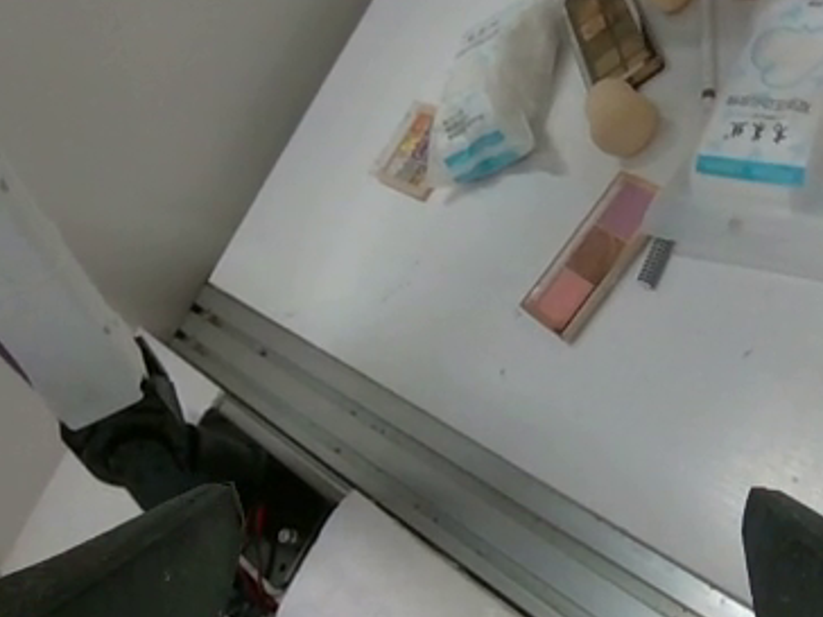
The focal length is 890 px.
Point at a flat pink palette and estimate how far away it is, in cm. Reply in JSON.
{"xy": [593, 254], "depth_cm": 53.5}
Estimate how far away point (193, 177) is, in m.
0.840
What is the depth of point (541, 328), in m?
0.544
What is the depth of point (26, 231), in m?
0.445
